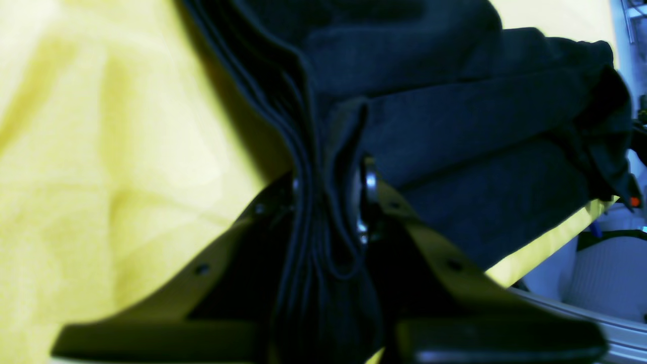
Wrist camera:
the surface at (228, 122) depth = 11.2cm
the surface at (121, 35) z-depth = 9.5cm
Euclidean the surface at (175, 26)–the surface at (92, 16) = 2.5cm
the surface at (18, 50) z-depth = 7.9cm
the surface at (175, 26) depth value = 10.3cm
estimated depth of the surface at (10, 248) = 8.2cm
